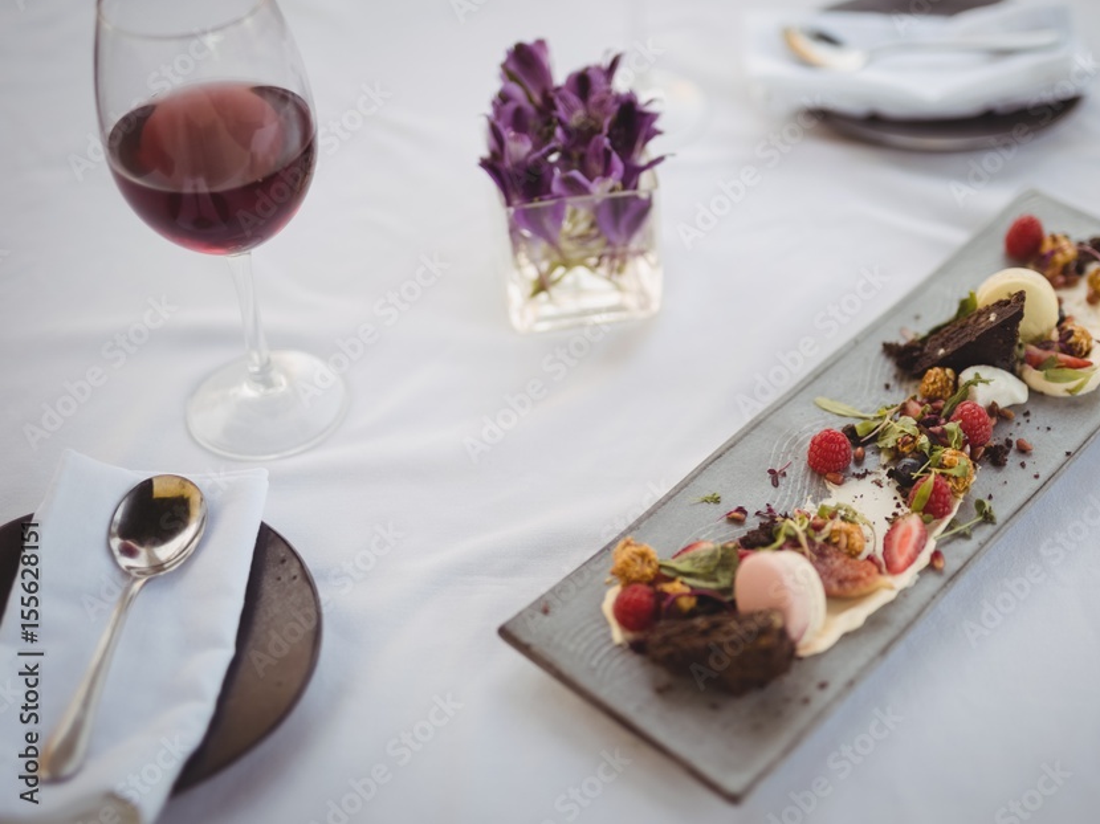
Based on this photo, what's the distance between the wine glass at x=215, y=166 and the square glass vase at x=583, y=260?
0.19 m

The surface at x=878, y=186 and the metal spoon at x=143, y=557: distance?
0.43 m

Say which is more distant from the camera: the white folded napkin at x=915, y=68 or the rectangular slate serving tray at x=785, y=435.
the white folded napkin

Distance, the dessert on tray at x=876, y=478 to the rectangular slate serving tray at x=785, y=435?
0.05 m

